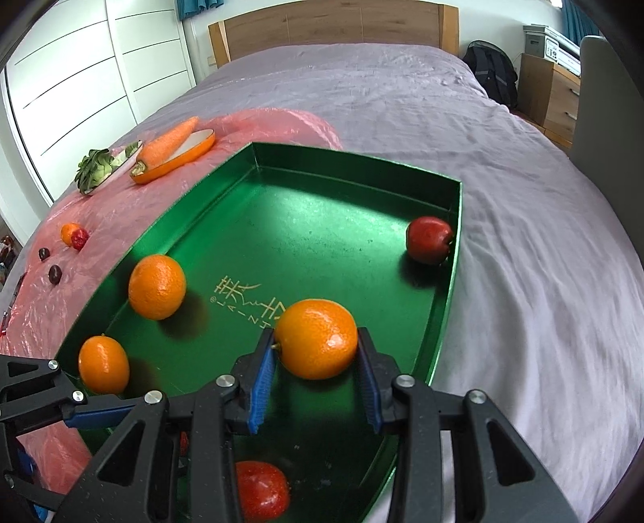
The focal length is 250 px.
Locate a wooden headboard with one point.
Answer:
[333, 29]

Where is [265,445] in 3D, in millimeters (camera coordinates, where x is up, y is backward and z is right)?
(-89, -101, -25)

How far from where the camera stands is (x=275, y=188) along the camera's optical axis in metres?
0.23

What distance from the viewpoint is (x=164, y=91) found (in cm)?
109.4

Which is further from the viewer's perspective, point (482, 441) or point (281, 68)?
point (281, 68)

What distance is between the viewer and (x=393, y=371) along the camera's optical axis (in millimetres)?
83

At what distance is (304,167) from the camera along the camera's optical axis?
0.24m

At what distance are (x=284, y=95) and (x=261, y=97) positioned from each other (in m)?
0.06

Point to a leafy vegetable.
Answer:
(94, 169)

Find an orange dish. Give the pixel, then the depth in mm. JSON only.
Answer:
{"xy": [183, 155], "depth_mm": 305}

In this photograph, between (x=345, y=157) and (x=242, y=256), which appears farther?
(x=345, y=157)

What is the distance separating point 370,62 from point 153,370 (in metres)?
1.13

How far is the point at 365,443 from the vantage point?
0.10m

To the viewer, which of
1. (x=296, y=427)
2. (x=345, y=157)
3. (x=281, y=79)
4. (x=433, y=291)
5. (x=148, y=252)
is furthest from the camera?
(x=281, y=79)

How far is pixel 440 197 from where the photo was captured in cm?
18.7

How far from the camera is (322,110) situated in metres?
0.39

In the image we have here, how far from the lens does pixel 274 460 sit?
0.315 ft

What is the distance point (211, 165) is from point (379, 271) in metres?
0.24

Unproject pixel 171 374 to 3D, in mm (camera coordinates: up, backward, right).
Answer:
(-66, -127, -90)

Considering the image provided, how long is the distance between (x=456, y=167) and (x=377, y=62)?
0.88 m
